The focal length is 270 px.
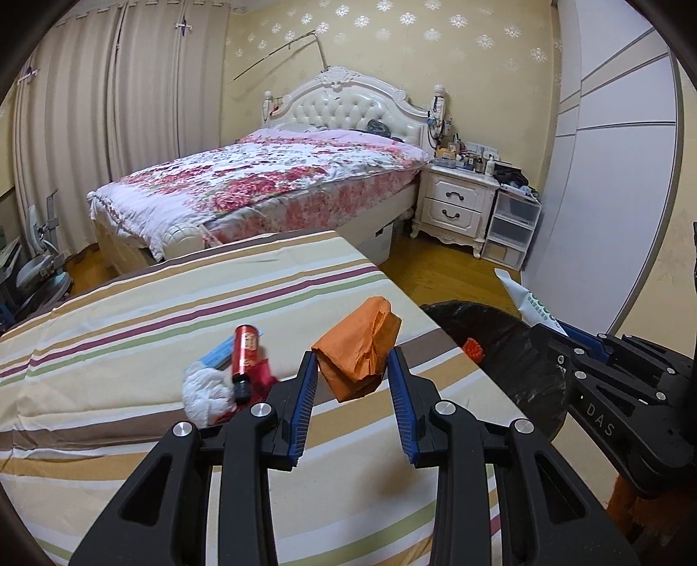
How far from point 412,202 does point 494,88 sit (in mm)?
1205

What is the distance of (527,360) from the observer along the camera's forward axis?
1.174ft

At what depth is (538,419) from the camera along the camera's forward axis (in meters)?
0.280

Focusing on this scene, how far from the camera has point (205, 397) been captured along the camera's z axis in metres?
0.154

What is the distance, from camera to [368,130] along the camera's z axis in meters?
1.872

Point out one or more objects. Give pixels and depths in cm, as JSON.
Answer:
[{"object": "white nightstand", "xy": [458, 204], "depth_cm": 161.5}, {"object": "bed", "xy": [278, 183], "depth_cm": 73.4}, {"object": "blue-and-white packet", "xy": [216, 355], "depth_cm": 21.0}, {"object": "white wad", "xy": [205, 391], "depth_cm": 15.6}, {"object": "red bottle", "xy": [244, 356], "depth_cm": 19.6}, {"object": "crumpled orange wad", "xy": [358, 348], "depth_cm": 11.8}]

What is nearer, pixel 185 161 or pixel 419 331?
pixel 419 331

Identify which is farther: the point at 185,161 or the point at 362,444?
the point at 185,161

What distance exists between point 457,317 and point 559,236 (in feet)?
3.116

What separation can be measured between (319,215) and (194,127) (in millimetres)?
2568

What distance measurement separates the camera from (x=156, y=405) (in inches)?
6.65

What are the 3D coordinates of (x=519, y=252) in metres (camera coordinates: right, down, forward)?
(1.167, -0.277, 1.585)

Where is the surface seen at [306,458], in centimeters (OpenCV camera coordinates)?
(-3.1, 11.5, 15.7)

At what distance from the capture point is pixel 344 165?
0.991m

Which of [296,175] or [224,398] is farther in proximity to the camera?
[296,175]

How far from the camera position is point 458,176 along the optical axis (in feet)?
4.968

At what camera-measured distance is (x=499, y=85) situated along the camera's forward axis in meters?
1.331

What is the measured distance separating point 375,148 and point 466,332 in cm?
137.0
